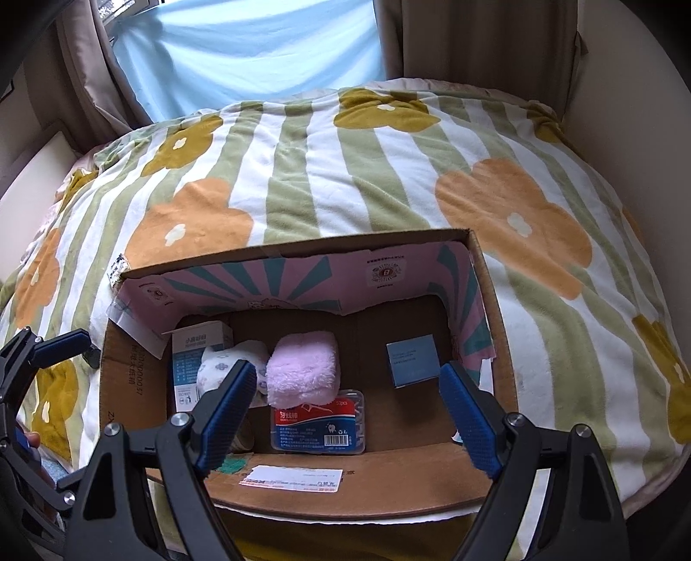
d(the white-and-blue carton at 190,358, the spot at 285,182) (metres) = 0.298
d(the open cardboard box at 130,389, the blanket at 389,173) (metres) = 0.438
d(the small blue box at 410,360, the fluffy pink sock at 302,373) (metres) = 0.080
d(the spot at 292,509, the spot at 458,260) (metres) = 0.192
d(the spot at 396,458, the spot at 271,316) (metres) = 0.174
